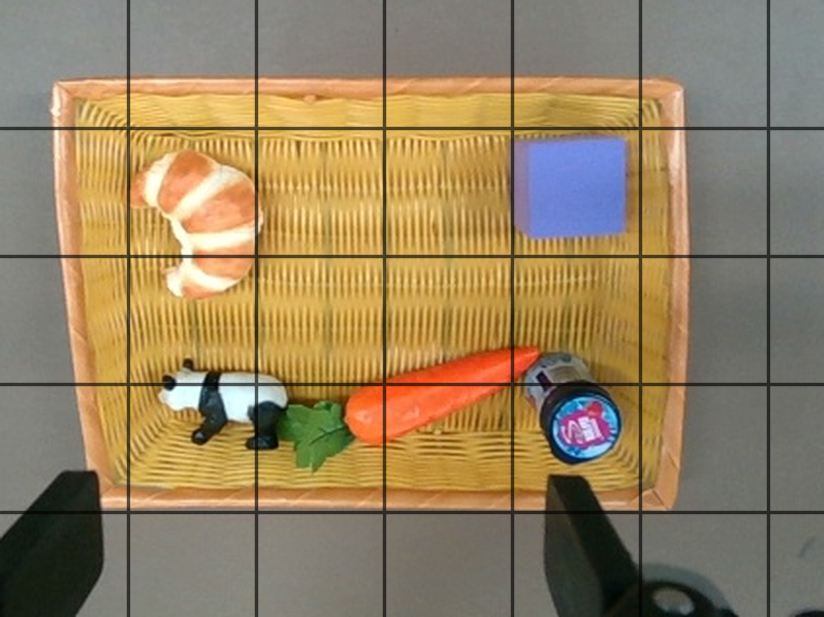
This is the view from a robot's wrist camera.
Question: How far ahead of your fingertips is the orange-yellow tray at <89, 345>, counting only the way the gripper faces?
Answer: 12.9in.

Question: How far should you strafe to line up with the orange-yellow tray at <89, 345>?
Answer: 6.9in to the left.

